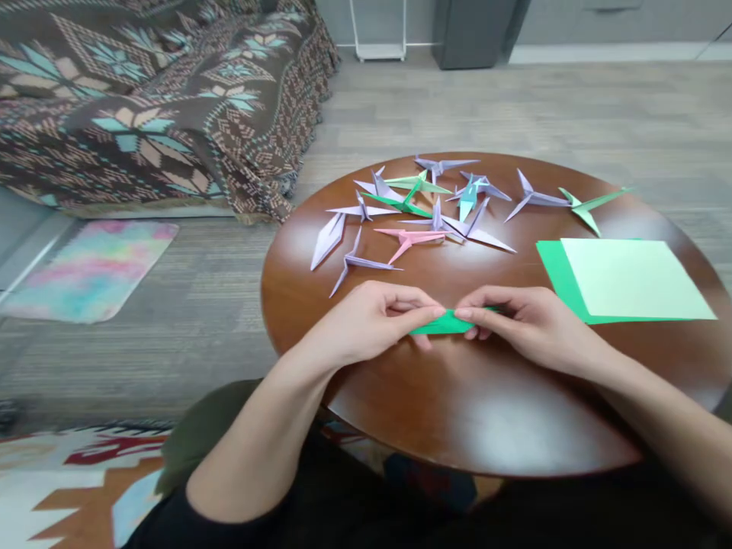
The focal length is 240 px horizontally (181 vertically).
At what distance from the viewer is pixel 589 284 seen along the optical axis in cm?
26.4

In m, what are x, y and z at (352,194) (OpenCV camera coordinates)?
(-0.022, -0.188, 0.436)

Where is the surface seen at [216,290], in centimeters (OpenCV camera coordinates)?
(-59.8, 8.6, 107.6)

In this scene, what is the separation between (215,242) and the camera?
1.261 meters

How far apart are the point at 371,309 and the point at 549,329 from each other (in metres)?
0.137

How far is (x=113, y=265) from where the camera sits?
1245mm

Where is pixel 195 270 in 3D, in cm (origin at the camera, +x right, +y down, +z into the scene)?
(-72.0, -2.1, 114.9)

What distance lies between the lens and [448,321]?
20.7 cm

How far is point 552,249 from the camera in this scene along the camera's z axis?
0.981ft

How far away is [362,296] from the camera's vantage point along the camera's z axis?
0.641 ft

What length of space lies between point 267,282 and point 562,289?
1.231 feet

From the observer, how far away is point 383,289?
0.656ft

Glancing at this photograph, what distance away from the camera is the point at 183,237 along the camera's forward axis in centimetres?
133.7

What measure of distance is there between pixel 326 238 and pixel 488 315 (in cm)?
25.2

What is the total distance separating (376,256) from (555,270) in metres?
0.247

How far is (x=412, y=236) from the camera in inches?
12.45
